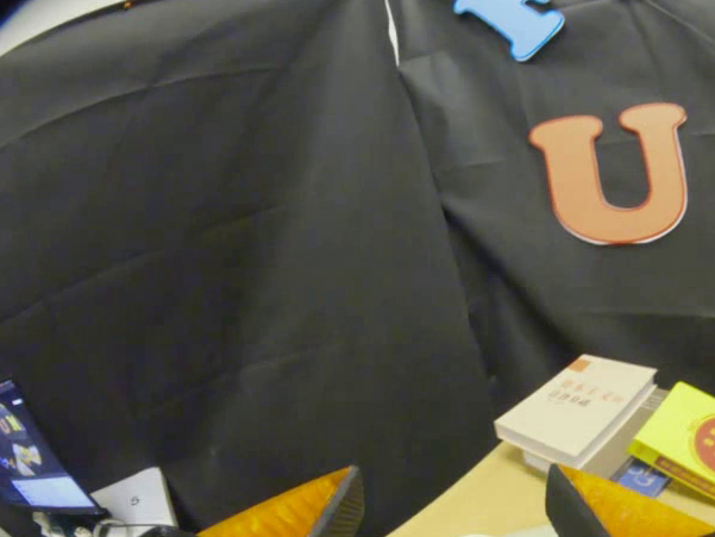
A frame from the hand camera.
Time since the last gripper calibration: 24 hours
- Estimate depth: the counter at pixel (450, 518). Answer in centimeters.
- The counter at pixel (450, 518) lies at roughly 46 centimetres from the camera.
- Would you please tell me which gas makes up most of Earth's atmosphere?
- Nitrogen
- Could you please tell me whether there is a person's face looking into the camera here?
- No, there isn't.
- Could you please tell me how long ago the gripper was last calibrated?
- 24 hours ago
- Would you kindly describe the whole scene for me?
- A black sheet of material hangs behind a pale work surface, with large blue and orange letter cut-outs on it. Books and a bright yellow item sit at the lower right, while a lit screen and a white card are at the lower left. Two orange-padded gripper fingers reach in from the bottom edge.
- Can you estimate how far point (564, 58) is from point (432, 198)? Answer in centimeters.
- The direct distance between point (432, 198) and point (564, 58) works out to 50 centimetres.
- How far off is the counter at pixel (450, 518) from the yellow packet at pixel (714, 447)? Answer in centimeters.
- A straight line from the yellow packet at pixel (714, 447) to the counter at pixel (450, 518) would be 42 centimetres long.
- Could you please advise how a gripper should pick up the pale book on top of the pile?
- Grip it gently by opposite edges.
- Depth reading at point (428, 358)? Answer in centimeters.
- In camera coordinates, point (428, 358) has a depth of 88 centimetres.
